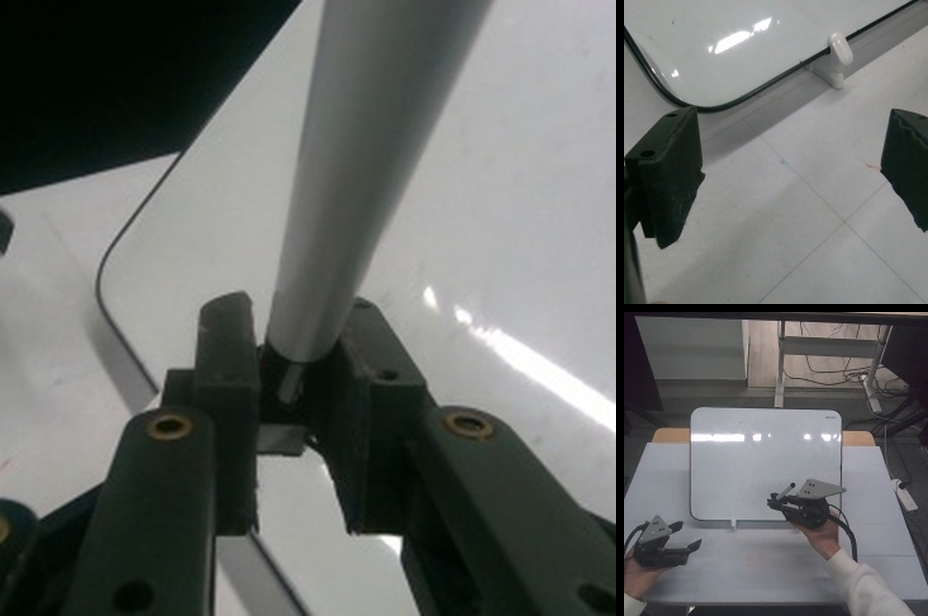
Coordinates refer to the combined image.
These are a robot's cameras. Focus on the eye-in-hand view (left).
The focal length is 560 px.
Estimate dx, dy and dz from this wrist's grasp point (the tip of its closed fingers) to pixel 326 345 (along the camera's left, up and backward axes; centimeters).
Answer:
(-0.9, 0.1, 2.6)

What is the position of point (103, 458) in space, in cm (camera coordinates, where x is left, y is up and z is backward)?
(9.4, -7.0, -24.8)

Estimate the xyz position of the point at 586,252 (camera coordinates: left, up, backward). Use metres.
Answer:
(-0.080, 0.016, -0.174)

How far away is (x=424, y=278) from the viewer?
197 mm

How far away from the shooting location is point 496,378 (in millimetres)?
172

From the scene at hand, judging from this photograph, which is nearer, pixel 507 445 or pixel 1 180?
pixel 507 445

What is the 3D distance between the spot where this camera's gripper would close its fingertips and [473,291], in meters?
0.095

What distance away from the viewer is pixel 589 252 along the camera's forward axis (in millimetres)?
173

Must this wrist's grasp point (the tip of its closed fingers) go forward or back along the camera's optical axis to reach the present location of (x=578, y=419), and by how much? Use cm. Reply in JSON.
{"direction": "forward", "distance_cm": 4.4}

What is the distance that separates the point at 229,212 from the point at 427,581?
0.701 ft

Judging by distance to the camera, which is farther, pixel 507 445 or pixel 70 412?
pixel 70 412

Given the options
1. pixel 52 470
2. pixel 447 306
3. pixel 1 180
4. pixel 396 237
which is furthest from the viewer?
pixel 1 180

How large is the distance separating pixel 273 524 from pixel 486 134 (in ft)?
0.508

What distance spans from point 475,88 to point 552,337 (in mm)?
103

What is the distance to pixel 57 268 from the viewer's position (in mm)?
370

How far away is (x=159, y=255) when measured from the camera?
0.280m

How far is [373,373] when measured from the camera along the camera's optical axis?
0.259 ft

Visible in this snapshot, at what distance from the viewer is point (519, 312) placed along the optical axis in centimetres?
17.6

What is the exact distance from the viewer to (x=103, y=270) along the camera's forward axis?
0.302 m

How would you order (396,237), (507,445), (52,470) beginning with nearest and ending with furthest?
1. (507,445)
2. (396,237)
3. (52,470)

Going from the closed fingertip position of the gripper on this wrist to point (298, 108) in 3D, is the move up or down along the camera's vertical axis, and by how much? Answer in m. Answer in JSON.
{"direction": "up", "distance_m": 0.101}

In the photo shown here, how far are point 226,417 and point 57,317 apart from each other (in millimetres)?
290

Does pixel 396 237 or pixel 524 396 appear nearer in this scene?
pixel 524 396

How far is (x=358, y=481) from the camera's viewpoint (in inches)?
3.12

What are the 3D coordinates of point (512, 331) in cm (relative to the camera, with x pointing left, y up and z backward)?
(-6.0, -0.7, -17.5)

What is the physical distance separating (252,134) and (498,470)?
0.242 m

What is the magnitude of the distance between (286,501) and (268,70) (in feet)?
0.716
